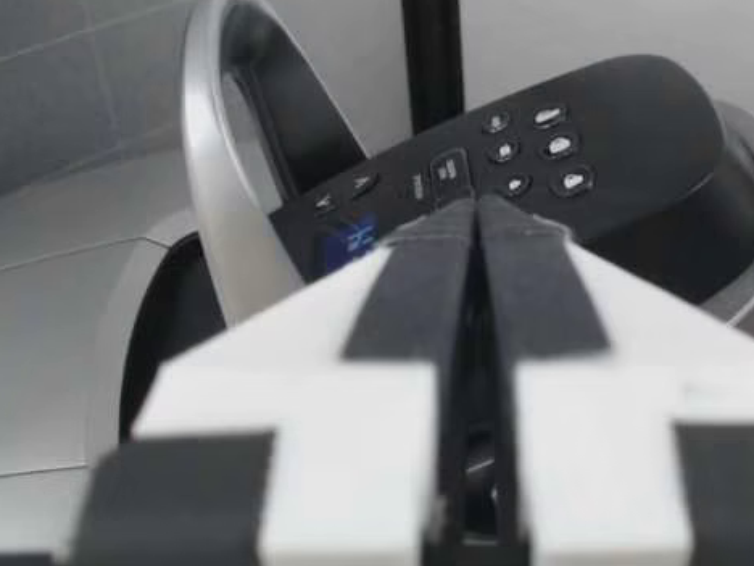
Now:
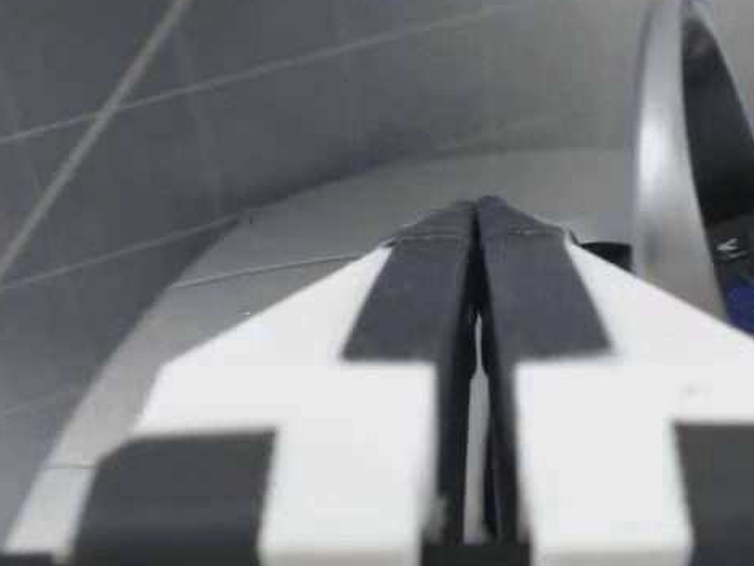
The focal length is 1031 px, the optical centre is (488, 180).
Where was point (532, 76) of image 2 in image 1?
[152, 84]
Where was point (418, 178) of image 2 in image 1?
[45, 194]
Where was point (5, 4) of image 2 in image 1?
out of view
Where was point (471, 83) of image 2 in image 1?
[90, 98]
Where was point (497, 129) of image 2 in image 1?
[126, 140]
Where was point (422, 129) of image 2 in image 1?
[48, 149]
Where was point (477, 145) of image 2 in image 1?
[109, 158]
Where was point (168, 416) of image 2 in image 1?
on the gripper
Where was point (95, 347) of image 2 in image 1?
out of view
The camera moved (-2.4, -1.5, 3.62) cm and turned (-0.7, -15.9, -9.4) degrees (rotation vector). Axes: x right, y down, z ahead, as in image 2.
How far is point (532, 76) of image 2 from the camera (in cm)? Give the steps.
Match in image 1: (152, 84)
Lens distortion: small
Corrected for the turn = (152, 84) rotated by (0.7, 15.9, 9.4) degrees = (468, 48)
Shift in x = 468 - 532 = -64 px
Pixels from centre = 468 - 488 = -20 px
Depth = (focal length * move right - pixels from centre * move ahead) / shift = (1031 * (-2.4) - (-20) * 3.62) / (-64) = (-2474.4 - (-72.4)) / (-64) = -2402 / (-64) = 37.5 cm
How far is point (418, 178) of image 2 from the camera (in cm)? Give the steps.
Match in image 1: (45, 194)
Lens distortion: small
Corrected for the turn = (45, 194) rotated by (0.7, 15.9, 9.4) degrees = (358, 136)
Shift in x = 358 - 418 = -60 px
Pixels from centre = 358 - 488 = -130 px
Depth = (focal length * move right - pixels from centre * move ahead) / shift = (1031 * (-2.4) - (-130) * 3.62) / (-60) = (-2474.4 - (-470.6)) / (-60) = -2003.8 / (-60) = 33.4 cm
